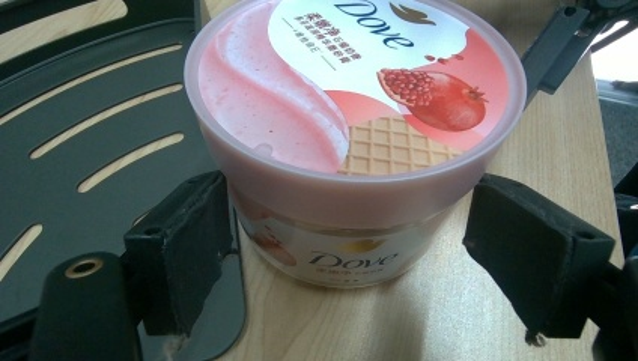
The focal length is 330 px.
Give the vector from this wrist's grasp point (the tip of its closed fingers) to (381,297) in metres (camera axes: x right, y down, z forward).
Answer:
(0.015, 0.039, 0.017)

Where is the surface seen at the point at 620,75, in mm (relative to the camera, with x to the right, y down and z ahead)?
(871, -304, 939)

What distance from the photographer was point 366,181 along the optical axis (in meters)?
0.062

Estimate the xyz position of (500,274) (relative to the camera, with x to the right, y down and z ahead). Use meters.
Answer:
(0.045, 0.023, 0.080)

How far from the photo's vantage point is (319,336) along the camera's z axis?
123 mm

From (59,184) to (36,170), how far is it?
0.017 m

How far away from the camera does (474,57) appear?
0.081 metres

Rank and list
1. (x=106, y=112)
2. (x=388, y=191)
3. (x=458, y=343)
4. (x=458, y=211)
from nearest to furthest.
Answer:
(x=388, y=191)
(x=458, y=343)
(x=458, y=211)
(x=106, y=112)

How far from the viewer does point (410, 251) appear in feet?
0.316

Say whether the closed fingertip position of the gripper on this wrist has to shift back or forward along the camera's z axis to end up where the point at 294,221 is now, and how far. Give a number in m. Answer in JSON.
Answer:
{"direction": "back", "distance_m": 0.036}

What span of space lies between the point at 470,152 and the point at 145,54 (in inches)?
8.75

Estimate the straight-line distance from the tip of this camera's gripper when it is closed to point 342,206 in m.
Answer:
0.046

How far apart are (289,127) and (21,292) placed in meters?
0.145

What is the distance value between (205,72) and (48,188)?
0.457 ft

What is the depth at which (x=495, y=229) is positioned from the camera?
0.081 metres

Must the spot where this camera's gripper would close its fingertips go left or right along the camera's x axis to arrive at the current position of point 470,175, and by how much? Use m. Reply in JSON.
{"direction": "right", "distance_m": 0.023}

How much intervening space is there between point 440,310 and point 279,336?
0.063 m

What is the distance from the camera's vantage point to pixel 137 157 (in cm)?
17.0

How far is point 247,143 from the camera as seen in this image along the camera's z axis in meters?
0.068

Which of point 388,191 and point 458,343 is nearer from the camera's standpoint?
point 388,191

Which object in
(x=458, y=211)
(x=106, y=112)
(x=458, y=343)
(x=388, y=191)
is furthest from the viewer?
(x=106, y=112)

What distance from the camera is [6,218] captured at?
15.3cm

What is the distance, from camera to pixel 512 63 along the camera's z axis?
0.080 meters

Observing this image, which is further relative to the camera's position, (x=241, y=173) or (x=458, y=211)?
(x=458, y=211)

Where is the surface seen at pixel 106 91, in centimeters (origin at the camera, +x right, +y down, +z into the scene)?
(-12.9, -5.5, 19.7)

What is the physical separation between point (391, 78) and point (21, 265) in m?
0.171

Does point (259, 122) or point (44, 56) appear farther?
point (44, 56)
